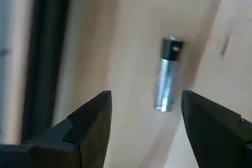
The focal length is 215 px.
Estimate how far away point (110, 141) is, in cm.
17.0
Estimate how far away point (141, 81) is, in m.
0.152
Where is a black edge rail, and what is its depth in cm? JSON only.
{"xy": [50, 42], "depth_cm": 14.4}
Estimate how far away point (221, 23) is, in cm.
13.2
